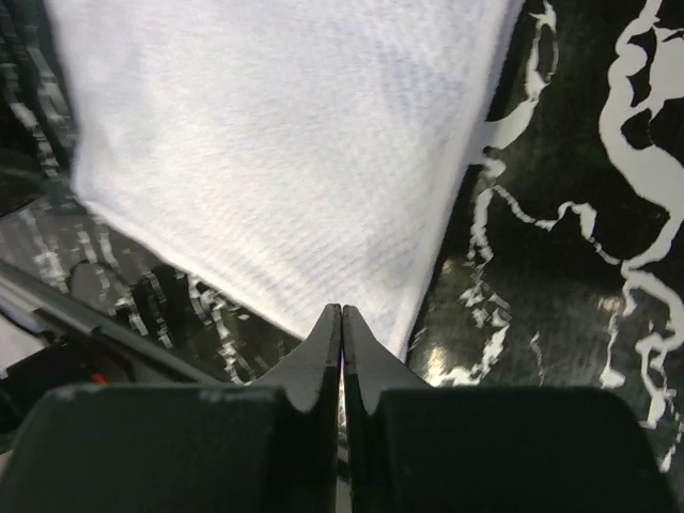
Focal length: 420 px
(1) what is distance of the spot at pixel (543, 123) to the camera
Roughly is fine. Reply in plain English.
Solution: About 12 centimetres.
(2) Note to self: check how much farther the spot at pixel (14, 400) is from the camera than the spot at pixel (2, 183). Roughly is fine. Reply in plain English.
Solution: 19 centimetres behind.
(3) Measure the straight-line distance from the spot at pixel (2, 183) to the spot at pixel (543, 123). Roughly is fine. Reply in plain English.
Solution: Just about 23 centimetres.
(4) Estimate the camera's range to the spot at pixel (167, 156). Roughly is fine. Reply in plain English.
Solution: I'd say 22 centimetres.
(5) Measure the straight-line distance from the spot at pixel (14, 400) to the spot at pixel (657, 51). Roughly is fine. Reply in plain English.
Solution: ~52 centimetres
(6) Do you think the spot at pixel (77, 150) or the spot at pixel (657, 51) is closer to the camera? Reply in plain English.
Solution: The spot at pixel (657, 51) is nearer.
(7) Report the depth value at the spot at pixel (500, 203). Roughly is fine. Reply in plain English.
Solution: Depth: 14 centimetres.
